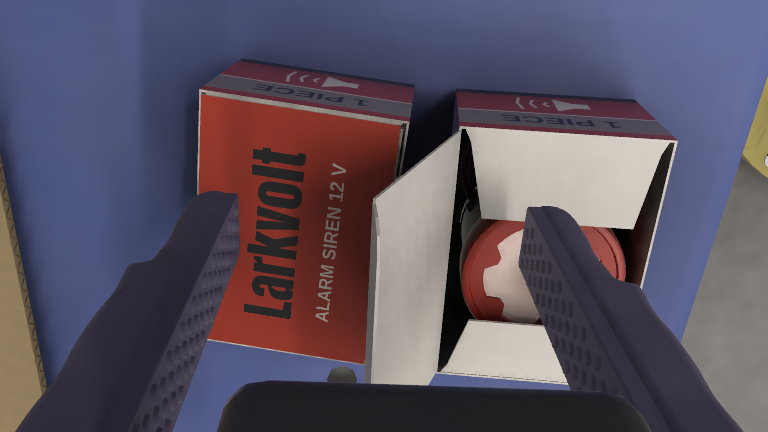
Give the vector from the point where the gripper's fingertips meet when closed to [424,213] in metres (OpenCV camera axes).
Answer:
(0.011, -0.004, 0.009)

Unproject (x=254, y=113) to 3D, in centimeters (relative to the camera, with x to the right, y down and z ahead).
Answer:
(-3.8, -3.0, 19.4)

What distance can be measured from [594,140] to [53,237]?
0.213 m

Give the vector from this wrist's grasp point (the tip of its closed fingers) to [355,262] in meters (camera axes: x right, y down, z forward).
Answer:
(-0.009, 0.011, 0.044)

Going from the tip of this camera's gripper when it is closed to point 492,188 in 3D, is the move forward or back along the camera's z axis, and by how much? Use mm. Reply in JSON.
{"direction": "forward", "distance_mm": 27}

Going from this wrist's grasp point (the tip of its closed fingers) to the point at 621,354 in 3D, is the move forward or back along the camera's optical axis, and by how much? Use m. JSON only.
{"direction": "back", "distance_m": 0.058}

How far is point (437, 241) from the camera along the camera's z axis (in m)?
0.194

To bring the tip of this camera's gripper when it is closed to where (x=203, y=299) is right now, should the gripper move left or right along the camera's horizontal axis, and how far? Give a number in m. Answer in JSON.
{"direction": "left", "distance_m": 0.034}

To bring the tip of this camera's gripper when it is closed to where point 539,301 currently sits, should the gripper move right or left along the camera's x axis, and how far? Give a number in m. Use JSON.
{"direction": "right", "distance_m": 0.035}

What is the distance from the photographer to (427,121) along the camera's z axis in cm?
24.0

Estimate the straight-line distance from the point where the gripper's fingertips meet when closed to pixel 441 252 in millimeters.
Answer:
38

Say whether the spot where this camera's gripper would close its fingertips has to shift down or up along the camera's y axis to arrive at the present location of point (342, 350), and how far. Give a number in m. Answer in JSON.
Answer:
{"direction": "down", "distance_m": 0.042}

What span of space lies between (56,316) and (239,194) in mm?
136

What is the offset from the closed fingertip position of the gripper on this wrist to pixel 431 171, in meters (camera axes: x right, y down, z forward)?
(0.013, -0.015, 0.007)

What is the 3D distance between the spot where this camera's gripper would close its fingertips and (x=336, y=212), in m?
0.040

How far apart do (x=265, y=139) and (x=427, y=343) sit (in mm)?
80

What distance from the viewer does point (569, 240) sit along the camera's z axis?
0.148 metres

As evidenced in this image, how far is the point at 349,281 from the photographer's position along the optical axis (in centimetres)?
21.5

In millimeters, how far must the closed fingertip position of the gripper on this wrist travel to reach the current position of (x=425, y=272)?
28

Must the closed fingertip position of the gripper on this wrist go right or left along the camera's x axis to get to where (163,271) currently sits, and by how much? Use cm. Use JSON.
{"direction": "left", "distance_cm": 4.1}
